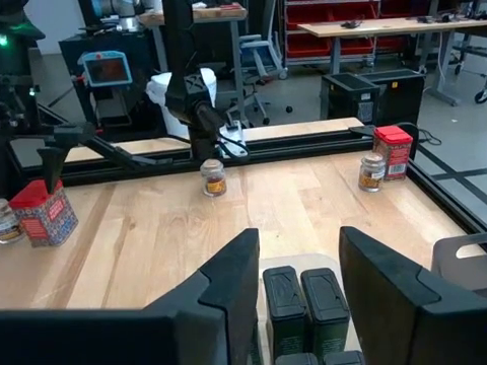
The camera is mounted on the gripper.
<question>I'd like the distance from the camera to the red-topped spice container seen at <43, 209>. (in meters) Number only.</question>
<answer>0.447</answer>
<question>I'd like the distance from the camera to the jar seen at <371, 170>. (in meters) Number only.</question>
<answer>0.548</answer>
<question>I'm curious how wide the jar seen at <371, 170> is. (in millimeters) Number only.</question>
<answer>41</answer>
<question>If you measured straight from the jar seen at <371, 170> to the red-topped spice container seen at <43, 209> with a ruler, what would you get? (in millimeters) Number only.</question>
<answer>498</answer>
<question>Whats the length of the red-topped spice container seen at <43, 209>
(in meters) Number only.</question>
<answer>0.099</answer>
